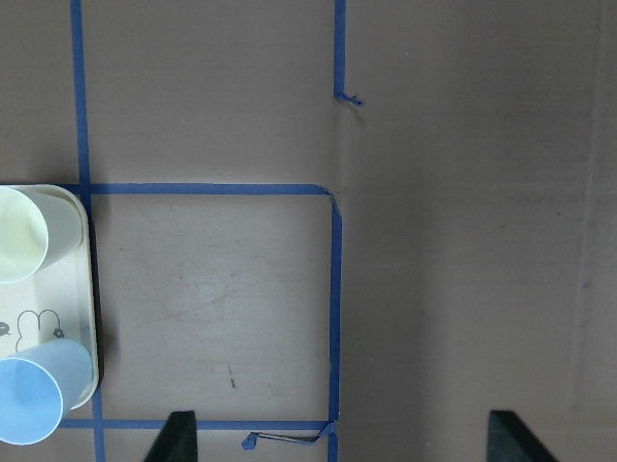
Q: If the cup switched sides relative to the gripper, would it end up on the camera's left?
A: no
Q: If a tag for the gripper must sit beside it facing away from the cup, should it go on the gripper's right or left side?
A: right
